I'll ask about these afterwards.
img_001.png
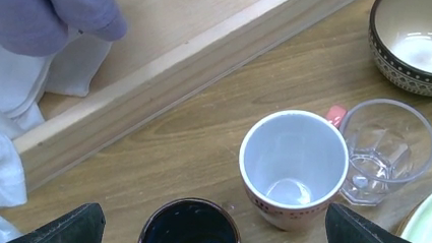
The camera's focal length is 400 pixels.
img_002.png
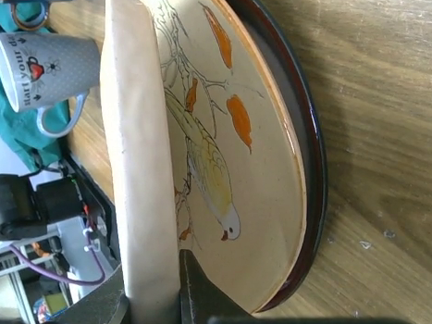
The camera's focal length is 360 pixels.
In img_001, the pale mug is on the right.
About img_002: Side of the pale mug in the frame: left.
